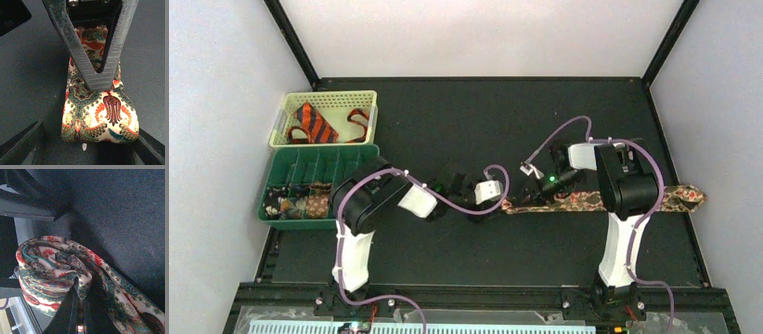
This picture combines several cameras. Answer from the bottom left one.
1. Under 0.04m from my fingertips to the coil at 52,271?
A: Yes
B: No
A
